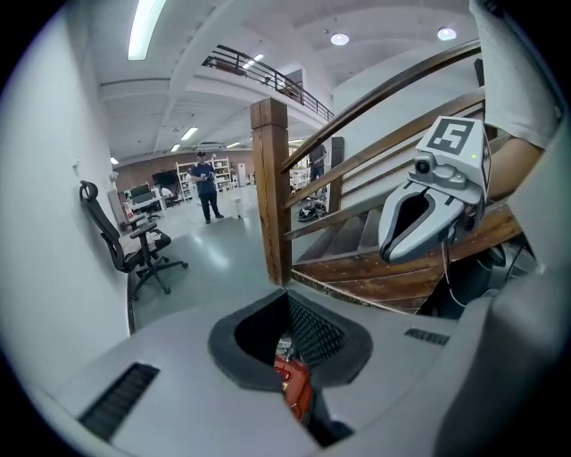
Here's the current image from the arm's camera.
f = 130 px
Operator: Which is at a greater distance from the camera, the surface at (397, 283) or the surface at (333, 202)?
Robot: surface at (333, 202)
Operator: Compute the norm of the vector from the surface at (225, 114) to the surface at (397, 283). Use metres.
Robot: 4.77
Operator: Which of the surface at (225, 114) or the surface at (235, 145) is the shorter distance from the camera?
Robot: surface at (225, 114)
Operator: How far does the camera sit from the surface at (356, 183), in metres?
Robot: 1.73
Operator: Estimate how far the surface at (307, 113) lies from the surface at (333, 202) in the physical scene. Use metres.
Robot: 3.75
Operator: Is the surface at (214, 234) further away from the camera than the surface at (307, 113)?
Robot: no
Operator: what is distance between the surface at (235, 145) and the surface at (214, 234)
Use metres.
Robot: 4.56
